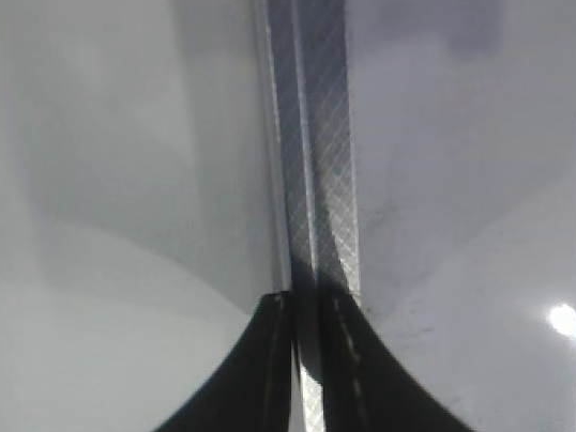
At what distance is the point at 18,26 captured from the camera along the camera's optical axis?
97 mm

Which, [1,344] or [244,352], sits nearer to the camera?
[244,352]

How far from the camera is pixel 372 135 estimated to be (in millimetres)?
109

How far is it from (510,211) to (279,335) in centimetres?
6.2

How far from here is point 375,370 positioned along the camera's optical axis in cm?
8.5

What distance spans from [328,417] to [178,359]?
0.042m

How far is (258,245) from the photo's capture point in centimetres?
11.6

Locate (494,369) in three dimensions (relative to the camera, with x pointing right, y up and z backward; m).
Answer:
(0.053, -0.040, -0.138)

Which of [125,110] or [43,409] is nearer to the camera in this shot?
[125,110]

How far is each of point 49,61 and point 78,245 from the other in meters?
0.038

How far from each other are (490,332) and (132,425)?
92 mm

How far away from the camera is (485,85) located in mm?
109

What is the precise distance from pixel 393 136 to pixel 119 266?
0.066 metres

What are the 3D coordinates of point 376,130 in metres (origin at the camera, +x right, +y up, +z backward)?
(0.018, 0.018, -0.108)

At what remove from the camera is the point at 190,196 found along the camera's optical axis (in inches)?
4.36

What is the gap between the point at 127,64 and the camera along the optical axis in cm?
10.3

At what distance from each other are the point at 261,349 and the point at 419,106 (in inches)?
2.28

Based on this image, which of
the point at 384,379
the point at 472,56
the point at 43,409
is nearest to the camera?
the point at 384,379

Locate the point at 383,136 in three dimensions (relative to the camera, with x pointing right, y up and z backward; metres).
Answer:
(0.020, 0.017, -0.109)

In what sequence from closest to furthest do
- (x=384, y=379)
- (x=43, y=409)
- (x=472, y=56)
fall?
(x=384, y=379) → (x=472, y=56) → (x=43, y=409)

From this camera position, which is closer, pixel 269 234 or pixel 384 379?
pixel 384 379

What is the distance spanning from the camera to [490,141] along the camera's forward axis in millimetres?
114

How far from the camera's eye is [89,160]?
0.108 meters
